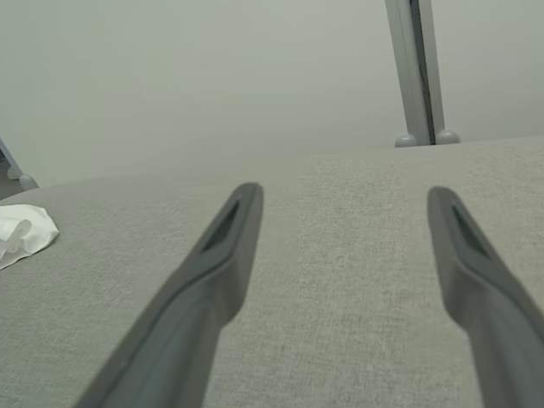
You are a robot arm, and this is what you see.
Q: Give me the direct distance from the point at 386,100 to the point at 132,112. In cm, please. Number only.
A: 51.9
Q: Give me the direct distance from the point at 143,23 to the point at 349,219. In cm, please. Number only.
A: 62.6
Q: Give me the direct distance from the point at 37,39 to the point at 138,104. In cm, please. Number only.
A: 23.3
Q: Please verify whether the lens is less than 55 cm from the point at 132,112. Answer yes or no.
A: No
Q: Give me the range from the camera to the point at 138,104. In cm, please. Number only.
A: 88.1
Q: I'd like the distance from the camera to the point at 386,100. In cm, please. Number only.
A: 67.0
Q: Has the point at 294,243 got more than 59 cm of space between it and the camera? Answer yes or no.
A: No
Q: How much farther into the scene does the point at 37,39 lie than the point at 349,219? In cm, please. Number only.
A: 57.0
